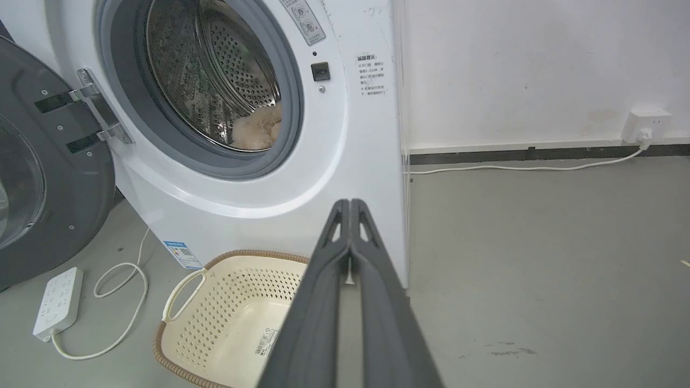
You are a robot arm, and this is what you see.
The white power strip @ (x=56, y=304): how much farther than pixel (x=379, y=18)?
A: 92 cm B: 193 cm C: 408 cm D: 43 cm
D: 43 cm
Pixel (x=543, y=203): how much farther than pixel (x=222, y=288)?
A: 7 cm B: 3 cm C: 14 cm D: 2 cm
C: 14 cm
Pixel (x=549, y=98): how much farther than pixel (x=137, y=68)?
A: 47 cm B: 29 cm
B: 29 cm
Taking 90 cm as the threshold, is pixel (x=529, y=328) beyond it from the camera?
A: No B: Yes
A: No
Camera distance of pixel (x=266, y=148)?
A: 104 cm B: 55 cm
B: 55 cm
